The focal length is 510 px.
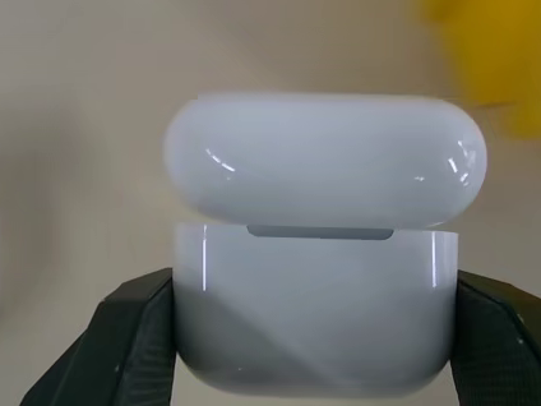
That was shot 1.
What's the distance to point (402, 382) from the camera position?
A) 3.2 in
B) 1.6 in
A
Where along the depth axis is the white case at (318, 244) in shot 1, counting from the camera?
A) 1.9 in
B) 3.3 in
B
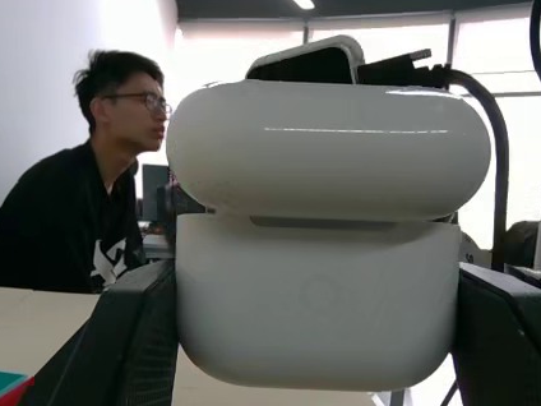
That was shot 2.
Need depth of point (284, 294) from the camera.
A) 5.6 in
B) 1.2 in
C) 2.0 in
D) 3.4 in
D
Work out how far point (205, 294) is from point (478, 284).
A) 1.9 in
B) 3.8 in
A
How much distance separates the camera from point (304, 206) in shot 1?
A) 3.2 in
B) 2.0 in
A
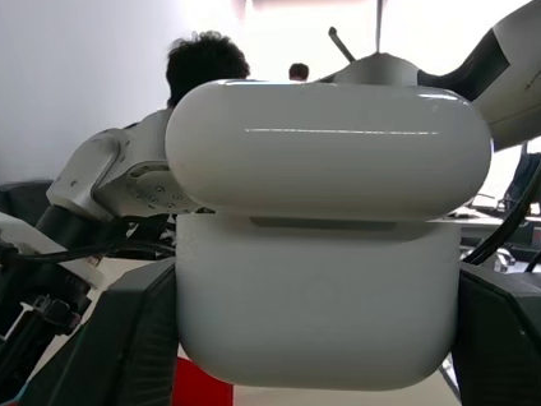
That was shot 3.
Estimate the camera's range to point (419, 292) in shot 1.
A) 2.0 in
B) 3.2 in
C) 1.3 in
B
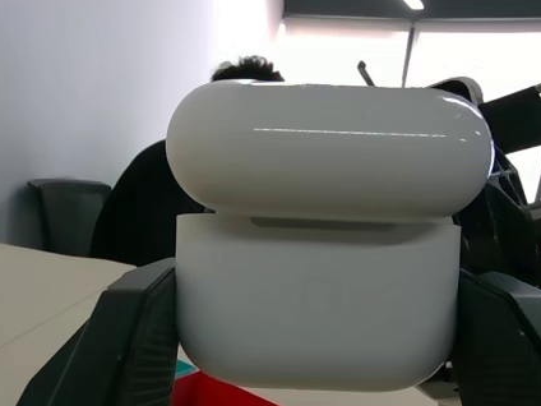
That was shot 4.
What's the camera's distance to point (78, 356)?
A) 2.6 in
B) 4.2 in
A
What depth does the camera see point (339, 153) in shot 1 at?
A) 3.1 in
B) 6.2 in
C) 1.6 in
A
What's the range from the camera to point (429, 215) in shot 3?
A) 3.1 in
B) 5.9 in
A
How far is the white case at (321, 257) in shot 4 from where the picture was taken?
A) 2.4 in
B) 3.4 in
B
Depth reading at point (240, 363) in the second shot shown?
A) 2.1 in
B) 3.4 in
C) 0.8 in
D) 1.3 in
B
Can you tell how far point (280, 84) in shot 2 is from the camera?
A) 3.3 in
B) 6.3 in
A
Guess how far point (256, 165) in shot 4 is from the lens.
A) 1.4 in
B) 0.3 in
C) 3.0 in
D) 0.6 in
C
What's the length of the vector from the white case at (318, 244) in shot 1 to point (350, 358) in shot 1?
0.8 in
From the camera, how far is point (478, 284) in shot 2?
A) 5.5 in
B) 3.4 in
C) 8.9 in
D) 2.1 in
B
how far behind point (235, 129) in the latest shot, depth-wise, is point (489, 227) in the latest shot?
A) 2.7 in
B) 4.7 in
A
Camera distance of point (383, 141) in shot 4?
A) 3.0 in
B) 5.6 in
A
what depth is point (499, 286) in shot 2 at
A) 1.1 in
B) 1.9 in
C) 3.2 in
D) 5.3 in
C
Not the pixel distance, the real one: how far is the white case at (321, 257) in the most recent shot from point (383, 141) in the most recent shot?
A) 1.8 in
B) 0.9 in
B
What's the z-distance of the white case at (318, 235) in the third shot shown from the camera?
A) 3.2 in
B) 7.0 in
A
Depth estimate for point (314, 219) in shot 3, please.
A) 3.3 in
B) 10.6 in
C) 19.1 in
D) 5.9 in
A
